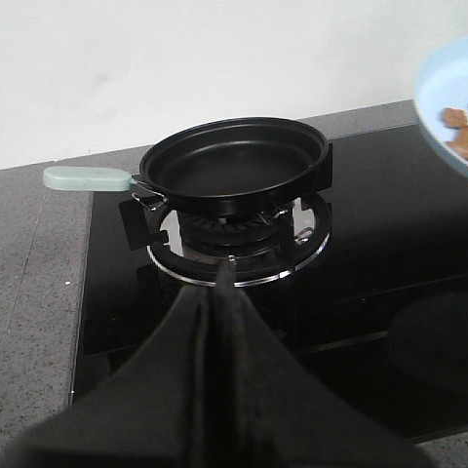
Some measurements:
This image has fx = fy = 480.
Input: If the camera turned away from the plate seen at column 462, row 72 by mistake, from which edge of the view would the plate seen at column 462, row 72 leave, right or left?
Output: right
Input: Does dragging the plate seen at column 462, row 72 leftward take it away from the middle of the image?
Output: no
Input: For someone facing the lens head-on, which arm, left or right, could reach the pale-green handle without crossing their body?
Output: right
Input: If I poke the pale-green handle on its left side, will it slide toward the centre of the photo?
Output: yes
